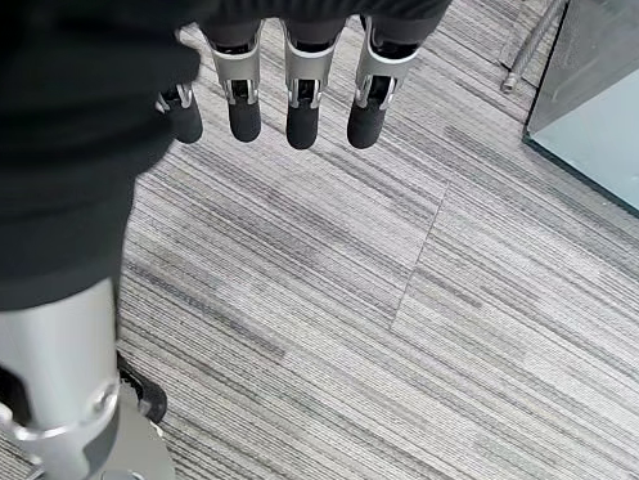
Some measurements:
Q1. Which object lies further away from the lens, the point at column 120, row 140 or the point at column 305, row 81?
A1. point at column 305, row 81

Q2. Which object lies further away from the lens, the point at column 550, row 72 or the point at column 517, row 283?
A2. point at column 550, row 72

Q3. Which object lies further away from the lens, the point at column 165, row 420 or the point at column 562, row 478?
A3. point at column 562, row 478

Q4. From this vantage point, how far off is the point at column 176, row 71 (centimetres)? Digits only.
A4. 6.5

